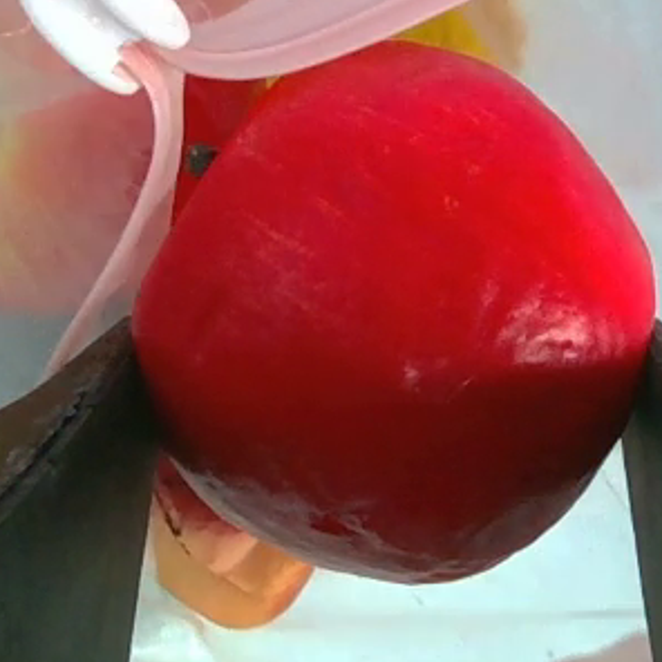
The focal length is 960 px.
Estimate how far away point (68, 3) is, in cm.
11.4
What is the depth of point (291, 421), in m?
0.112
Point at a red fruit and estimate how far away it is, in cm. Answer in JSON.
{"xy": [392, 314], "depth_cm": 10.9}
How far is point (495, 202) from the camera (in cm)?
11.1
